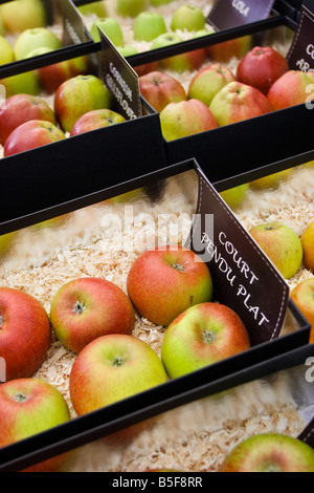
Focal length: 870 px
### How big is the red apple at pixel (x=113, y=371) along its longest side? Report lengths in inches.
2.7 inches.

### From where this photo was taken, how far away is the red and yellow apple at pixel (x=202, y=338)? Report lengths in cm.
67.6 centimeters.

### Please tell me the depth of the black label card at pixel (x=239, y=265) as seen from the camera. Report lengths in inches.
27.8 inches.

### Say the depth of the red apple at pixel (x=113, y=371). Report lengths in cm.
64.6 centimeters.

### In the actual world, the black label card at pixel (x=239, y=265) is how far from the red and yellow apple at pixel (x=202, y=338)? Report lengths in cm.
7.0 centimeters.

